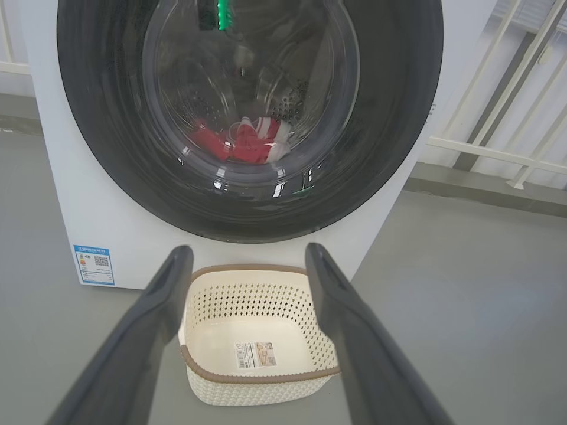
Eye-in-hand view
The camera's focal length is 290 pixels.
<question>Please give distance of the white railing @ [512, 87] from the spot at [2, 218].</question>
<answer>182.7 centimetres</answer>
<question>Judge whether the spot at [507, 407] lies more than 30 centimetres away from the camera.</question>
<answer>Yes</answer>
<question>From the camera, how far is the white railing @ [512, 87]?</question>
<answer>121.4 centimetres</answer>
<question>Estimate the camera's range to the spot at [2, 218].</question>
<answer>67.3 centimetres</answer>
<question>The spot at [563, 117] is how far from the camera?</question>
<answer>128.5 centimetres</answer>
